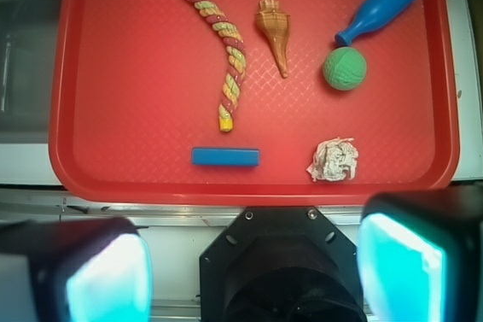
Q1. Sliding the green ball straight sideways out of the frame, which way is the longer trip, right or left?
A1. Left.

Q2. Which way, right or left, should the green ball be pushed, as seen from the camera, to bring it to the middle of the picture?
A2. Left.

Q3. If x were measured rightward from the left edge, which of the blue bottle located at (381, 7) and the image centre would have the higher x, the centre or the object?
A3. The object.

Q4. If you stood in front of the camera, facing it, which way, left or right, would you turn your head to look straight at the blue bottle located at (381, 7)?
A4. Left.

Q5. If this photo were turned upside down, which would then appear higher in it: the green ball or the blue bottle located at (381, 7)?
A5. The green ball.

